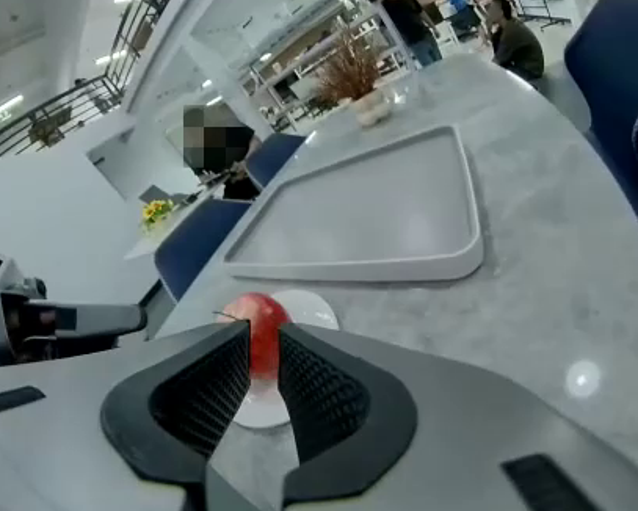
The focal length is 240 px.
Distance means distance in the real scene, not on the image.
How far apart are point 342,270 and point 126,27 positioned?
513.1 centimetres

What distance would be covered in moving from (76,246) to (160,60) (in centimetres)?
282.8

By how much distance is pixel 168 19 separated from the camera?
1.591 m

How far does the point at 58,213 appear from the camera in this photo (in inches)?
58.51

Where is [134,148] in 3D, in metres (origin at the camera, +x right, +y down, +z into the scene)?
(-4.076, -2.304, 3.870)

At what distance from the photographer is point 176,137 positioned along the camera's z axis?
489.7 centimetres

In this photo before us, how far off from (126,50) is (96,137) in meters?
1.796

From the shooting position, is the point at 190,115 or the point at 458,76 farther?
the point at 190,115

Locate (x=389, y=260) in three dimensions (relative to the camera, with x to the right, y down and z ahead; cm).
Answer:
(6.3, 0.6, 21.6)

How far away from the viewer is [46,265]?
138.8cm

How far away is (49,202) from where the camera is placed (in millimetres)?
1391

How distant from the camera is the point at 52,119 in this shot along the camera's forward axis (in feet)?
6.850

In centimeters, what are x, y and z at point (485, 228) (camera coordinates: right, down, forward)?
(16.5, -2.1, 22.1)

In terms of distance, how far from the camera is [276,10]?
1717 millimetres

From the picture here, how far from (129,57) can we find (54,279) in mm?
4173

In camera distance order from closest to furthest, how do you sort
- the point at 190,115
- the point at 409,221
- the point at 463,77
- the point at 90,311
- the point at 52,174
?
the point at 90,311
the point at 409,221
the point at 463,77
the point at 190,115
the point at 52,174

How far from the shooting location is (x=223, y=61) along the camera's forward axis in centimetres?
221.3

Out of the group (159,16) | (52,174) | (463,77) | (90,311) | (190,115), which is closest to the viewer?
(90,311)

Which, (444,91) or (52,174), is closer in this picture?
(444,91)

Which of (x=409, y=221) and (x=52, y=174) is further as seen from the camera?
(x=52, y=174)

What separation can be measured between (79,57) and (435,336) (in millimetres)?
7337

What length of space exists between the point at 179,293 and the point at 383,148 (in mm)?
541

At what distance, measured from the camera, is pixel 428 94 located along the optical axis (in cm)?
52.0
